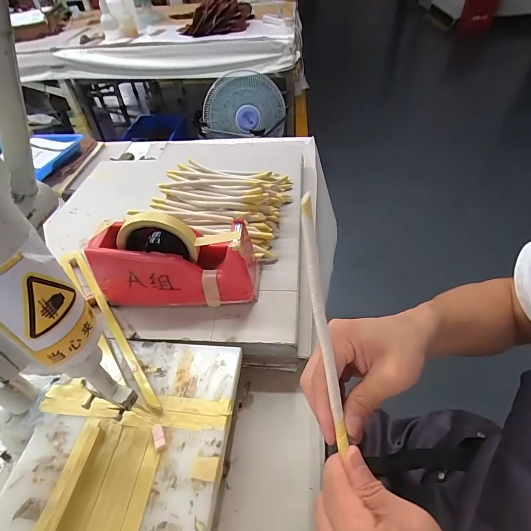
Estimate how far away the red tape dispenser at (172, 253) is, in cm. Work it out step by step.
Edges: (87, 259), (256, 259)
Physical size ≈ 21.5 cm
Apparent size = 256 - 87 = 169 px
Focal length ≈ 340 px
Distance from the camera = focal length * physical size / apparent size = 340 * 21.5 / 169 = 43.3 cm
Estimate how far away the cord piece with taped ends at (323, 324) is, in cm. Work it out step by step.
Edges: (303, 195), (343, 454)
Physical size ≈ 20.6 cm
Apparent size = sqrt((343 - 303)^2 + (454 - 195)^2) = 262 px
Distance from the camera = focal length * physical size / apparent size = 340 * 20.6 / 262 = 26.7 cm
